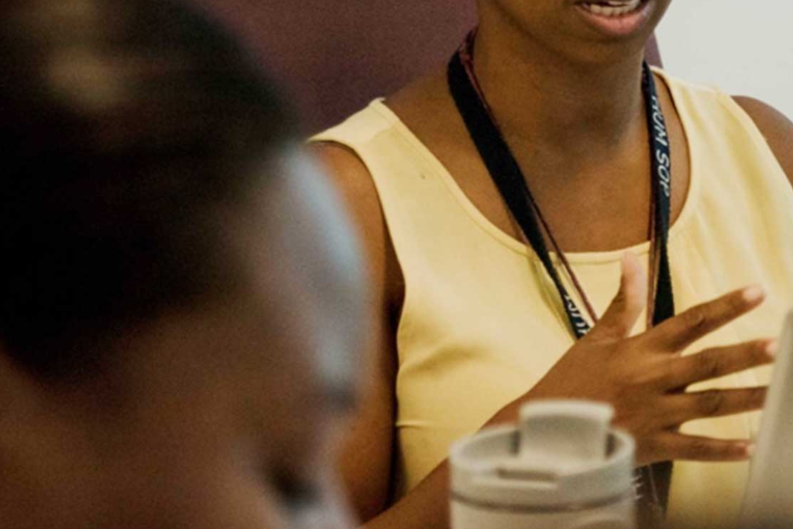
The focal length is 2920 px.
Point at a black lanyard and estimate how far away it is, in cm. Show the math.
Position in the image: (539, 227)
Edges: (472, 33), (665, 506)
Apparent size = √((665 − 472)² + (506 − 33)²) = 511 px
Physical size ≈ 34.6 cm
Distance = focal length × physical size / apparent size = 2920 × 34.6 / 511 = 197.7 cm
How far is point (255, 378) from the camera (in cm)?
109.4
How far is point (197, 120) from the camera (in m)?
1.088
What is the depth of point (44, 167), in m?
1.076
